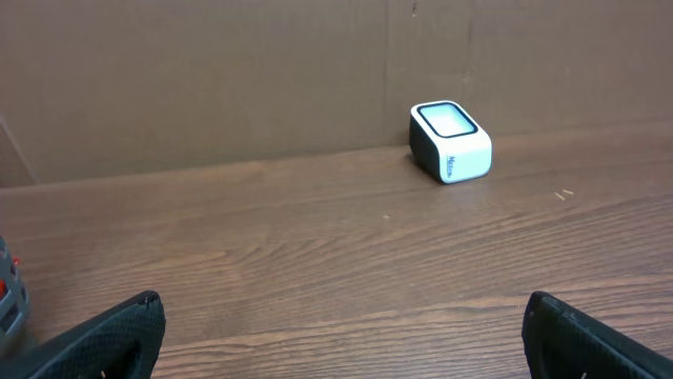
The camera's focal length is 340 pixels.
Operator: need width of the small white scanner
Answer in cm. A rough figure will do. Answer in a sentence.
Robot: My estimate is 11 cm.
